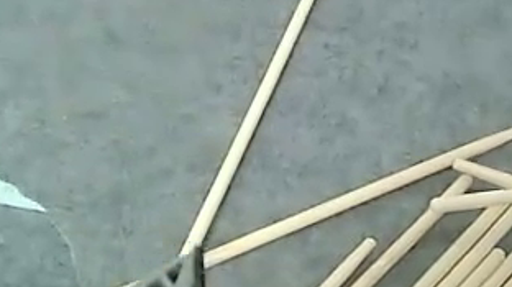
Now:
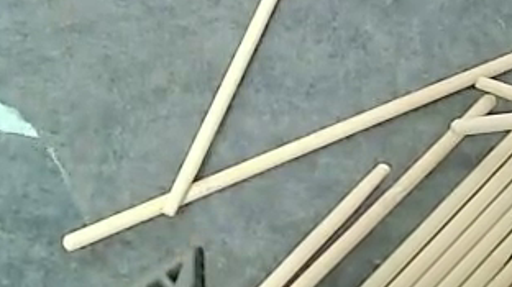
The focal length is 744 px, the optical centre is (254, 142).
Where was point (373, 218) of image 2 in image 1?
out of view
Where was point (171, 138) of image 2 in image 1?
[176, 215]
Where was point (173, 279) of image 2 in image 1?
on the gripper
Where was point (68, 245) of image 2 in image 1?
out of view
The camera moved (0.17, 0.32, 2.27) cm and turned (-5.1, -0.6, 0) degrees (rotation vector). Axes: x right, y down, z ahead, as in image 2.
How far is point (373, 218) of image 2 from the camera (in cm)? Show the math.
Match in image 1: out of view, so can't triangulate
Depth ≈ 22.5 cm
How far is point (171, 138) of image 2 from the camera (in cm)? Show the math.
Match in image 1: (176, 215)
Lens distortion: small
Without the rotation = (176, 215) rotated by (5.1, 0.6, 0) degrees = (184, 149)
Disparity in x = 184 - 171 = 13 px
Pixels from centre = 184 - 254 = -70 px
Depth = (focal length * move right - pixels from centre * move ahead) / disparity = (744 * 0.17 - (-70) * 2.27) / 13 = (126.48 - (-158.9)) / 13 = 285.38 / 13 = 22.0 cm
